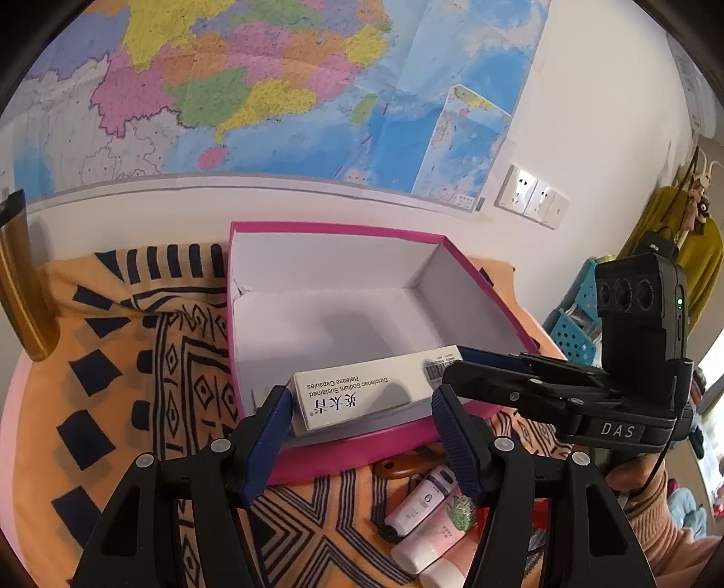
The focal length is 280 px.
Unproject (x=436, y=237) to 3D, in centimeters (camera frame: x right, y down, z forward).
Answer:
(10.3, -11.4, 37.1)

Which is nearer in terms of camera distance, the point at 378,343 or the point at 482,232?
the point at 378,343

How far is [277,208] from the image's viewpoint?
32.5 cm

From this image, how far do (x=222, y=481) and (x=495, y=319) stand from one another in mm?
327

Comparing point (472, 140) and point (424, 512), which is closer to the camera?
point (424, 512)

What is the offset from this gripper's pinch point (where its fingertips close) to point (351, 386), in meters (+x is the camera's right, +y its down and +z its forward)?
(-0.005, -0.005, -0.013)

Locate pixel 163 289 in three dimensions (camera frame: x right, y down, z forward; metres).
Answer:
(-0.245, -0.035, 0.276)

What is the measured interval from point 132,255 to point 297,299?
0.230m

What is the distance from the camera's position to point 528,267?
59.4 cm

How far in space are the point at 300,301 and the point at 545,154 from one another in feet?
1.682

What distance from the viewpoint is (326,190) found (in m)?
0.330

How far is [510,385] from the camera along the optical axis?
0.392ft

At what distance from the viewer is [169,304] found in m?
0.268

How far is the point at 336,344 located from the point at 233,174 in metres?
0.241

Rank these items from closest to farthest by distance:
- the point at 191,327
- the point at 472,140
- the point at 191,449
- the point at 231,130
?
1. the point at 191,449
2. the point at 231,130
3. the point at 191,327
4. the point at 472,140

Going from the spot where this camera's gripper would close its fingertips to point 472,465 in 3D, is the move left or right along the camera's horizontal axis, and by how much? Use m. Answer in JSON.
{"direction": "right", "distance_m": 0.031}

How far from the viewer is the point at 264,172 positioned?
0.285m

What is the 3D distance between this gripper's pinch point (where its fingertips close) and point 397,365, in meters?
0.021

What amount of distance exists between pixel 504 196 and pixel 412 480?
464mm

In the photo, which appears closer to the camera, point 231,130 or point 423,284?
point 231,130

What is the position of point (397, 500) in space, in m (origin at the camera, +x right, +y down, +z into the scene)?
(0.031, 0.165, 0.212)

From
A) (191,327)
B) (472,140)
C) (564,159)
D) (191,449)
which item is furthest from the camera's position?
(564,159)

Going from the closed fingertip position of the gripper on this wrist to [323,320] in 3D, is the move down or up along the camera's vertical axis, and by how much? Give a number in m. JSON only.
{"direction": "up", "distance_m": 0.033}

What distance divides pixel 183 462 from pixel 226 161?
31.5 centimetres

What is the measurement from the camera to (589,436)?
0.280 feet

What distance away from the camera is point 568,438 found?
8.9 centimetres

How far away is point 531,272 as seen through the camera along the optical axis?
24.24 inches
